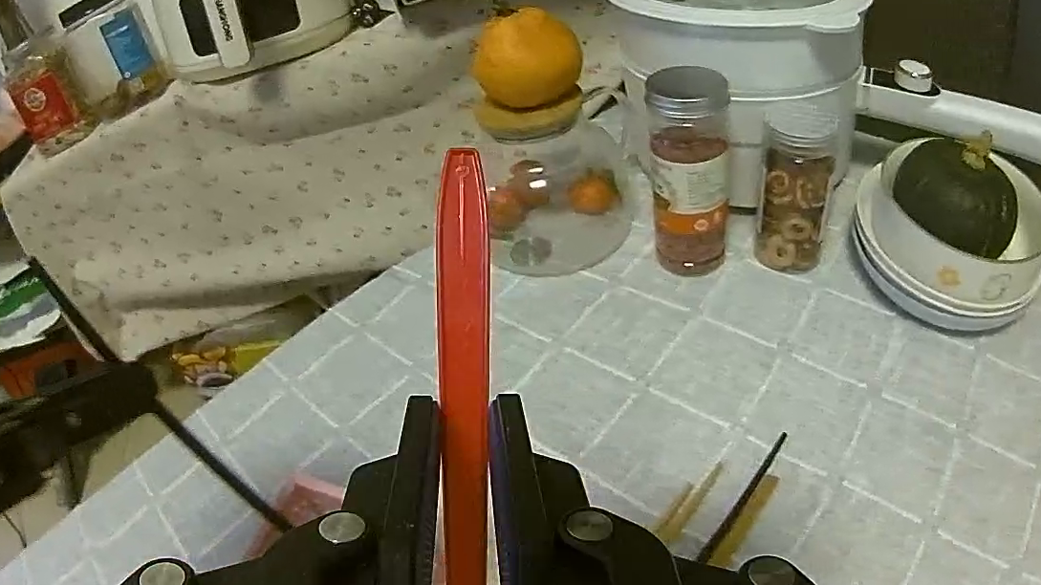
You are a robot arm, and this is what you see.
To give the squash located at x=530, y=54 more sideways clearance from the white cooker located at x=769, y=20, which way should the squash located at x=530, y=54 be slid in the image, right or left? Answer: left
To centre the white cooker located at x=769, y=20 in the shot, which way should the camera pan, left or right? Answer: right
